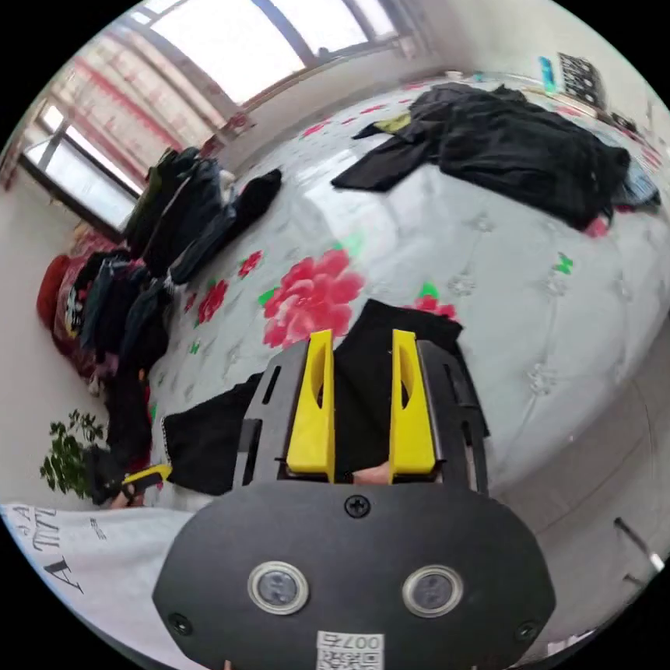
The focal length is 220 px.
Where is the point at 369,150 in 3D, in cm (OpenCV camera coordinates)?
(10.6, -62.3, 57.9)

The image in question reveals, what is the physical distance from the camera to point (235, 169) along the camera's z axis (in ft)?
4.70

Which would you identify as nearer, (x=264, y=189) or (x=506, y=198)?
(x=506, y=198)

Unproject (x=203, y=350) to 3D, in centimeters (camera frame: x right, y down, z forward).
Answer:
(-36.7, 4.3, 54.9)

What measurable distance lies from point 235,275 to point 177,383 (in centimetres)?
38.4

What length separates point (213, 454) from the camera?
14.19 inches

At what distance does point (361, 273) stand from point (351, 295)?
0.04 metres

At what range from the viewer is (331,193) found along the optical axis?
0.54 m

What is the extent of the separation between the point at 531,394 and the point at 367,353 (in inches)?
8.31

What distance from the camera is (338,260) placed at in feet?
1.34

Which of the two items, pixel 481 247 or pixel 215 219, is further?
pixel 215 219

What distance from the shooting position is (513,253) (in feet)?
0.80

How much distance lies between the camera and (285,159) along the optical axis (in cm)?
98.9

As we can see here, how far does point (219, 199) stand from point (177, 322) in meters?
0.49

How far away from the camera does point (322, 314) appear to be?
14.60 inches

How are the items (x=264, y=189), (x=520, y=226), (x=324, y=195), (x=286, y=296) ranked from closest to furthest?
(x=520, y=226)
(x=286, y=296)
(x=324, y=195)
(x=264, y=189)

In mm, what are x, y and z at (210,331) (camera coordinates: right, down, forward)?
(-353, -9, 565)

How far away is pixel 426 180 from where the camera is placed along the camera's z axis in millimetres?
389

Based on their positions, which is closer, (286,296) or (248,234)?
(286,296)

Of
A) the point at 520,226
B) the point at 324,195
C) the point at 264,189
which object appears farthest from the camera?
the point at 264,189

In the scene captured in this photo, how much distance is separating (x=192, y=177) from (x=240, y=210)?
0.22 metres

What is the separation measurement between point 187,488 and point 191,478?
0.04 meters

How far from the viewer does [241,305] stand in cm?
52.5
